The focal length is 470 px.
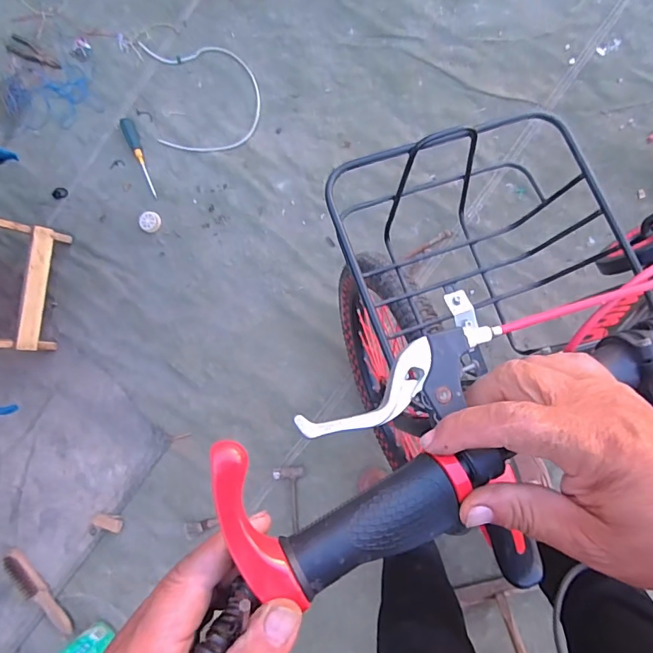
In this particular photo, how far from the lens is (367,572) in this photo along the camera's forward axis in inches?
41.86

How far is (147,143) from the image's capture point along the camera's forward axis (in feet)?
3.750

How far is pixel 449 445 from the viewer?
229 millimetres

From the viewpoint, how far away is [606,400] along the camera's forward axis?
0.222 metres

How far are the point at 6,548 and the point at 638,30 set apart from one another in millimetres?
1921

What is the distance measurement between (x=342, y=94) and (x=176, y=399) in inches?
32.56

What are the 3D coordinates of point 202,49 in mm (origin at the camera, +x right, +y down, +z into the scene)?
(-295, -659, 1117)

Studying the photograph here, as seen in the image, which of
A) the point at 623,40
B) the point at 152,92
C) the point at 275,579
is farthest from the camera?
the point at 152,92

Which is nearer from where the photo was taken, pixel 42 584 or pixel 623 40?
pixel 623 40

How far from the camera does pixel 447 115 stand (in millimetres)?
1059

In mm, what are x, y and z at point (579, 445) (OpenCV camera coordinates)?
(110, 52, 204)

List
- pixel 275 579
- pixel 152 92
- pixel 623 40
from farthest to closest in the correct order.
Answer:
1. pixel 152 92
2. pixel 623 40
3. pixel 275 579

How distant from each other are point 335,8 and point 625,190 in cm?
76.2

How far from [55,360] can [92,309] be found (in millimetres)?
160

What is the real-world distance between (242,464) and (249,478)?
1.009m

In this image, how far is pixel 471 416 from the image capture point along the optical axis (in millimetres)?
224

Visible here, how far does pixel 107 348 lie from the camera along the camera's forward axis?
3.855 ft

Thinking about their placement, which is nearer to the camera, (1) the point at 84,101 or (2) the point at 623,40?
(2) the point at 623,40

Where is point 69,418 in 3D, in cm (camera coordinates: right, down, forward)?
(-65.0, 23.3, 118.9)

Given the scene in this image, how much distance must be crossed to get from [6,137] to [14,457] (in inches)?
31.68

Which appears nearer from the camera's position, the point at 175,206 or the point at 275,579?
the point at 275,579

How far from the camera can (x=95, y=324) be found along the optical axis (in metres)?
1.177

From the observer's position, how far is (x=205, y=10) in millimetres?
1115
